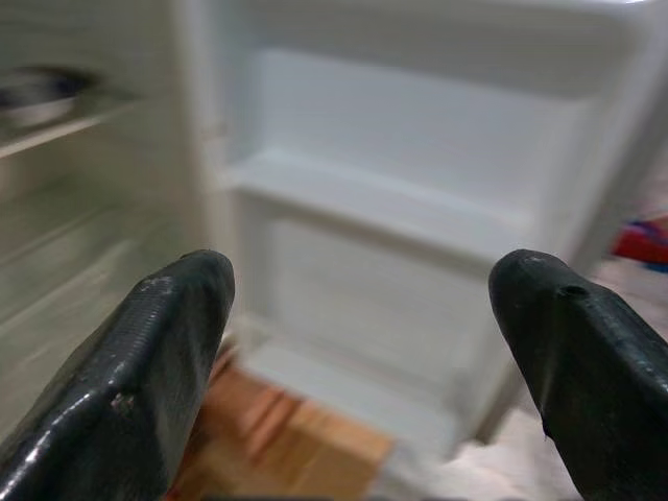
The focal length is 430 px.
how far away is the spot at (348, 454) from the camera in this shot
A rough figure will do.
88 cm
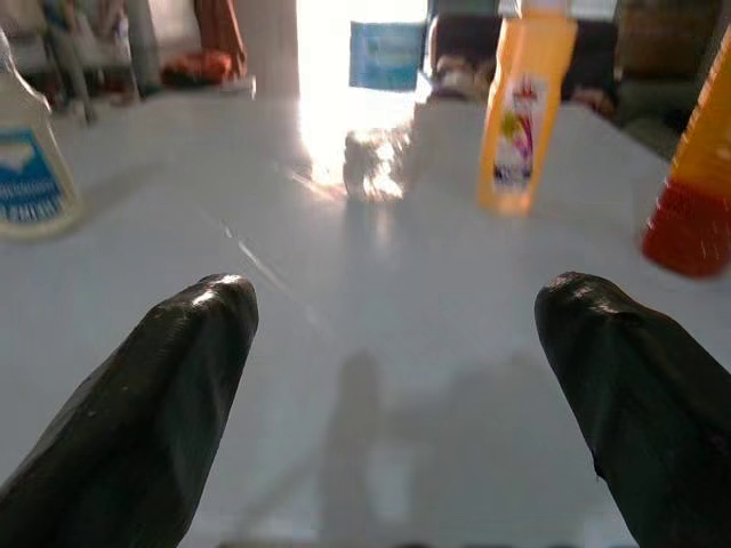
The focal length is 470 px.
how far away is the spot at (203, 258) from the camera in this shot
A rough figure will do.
34 cm
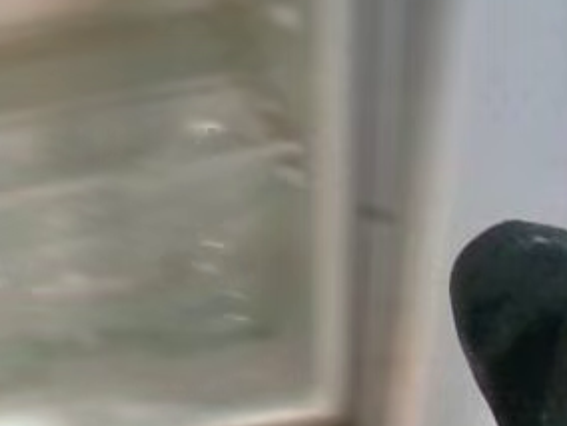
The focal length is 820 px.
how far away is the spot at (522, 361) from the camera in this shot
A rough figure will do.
9 cm
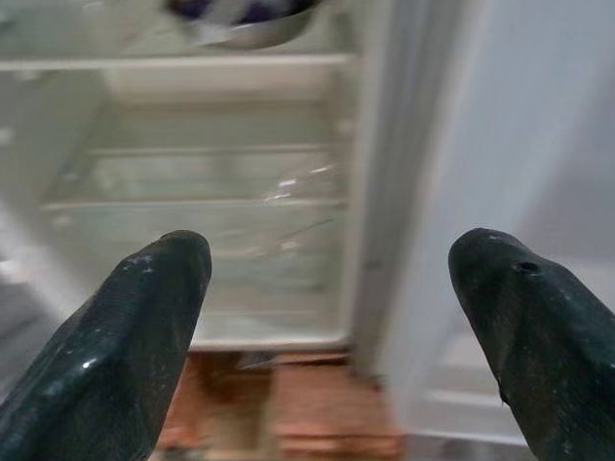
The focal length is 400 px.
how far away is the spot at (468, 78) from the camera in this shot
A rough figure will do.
20 cm
